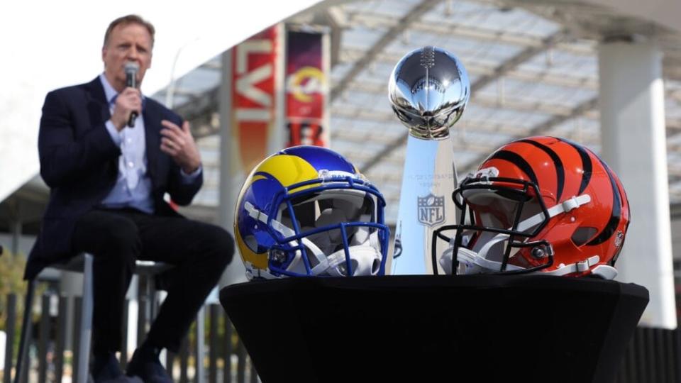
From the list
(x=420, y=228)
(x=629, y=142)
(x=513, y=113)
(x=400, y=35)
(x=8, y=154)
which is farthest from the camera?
(x=513, y=113)

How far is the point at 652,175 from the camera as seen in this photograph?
38.0 ft

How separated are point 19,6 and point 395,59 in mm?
15342

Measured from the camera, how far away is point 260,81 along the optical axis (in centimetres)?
1255

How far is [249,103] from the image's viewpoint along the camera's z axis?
12547 millimetres

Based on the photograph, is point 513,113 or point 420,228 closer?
point 420,228

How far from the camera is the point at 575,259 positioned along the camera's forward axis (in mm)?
1435

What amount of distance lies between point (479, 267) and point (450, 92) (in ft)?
1.67

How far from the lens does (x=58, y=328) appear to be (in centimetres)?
420

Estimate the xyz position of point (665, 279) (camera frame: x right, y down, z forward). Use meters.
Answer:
(4.15, 1.12, 11.66)

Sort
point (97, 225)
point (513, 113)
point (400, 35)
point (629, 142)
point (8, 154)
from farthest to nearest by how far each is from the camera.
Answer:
1. point (513, 113)
2. point (400, 35)
3. point (629, 142)
4. point (8, 154)
5. point (97, 225)

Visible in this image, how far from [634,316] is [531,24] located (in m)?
17.2

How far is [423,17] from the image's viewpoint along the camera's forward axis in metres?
17.7

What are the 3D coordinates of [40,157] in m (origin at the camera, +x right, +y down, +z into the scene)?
(-0.85, -0.10, 2.58)

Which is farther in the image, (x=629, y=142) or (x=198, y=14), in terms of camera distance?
(x=629, y=142)

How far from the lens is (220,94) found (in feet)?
42.4

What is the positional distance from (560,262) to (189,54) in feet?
14.9

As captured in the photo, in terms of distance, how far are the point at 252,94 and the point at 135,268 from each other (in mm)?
9971

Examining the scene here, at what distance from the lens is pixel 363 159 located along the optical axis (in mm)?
29266

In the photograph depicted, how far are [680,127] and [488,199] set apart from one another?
24.0 metres

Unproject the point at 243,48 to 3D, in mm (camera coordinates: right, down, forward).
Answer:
(-1349, -1991, 12703)

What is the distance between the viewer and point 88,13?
5250mm
